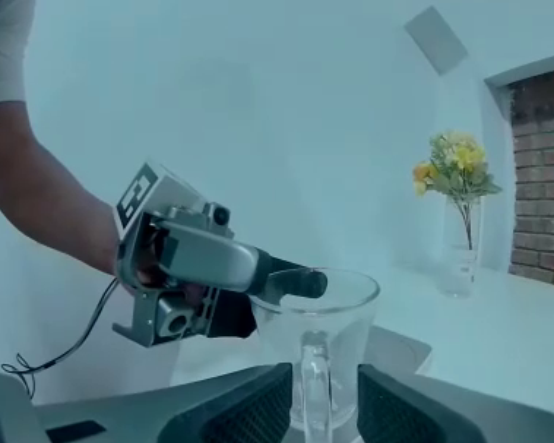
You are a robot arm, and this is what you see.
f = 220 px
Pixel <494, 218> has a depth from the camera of 497 mm.
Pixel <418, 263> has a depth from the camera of 573 mm.
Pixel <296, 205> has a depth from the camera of 534 mm.
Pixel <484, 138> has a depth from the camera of 486 mm.
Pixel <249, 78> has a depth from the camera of 505 mm.
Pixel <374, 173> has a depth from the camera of 574 mm.
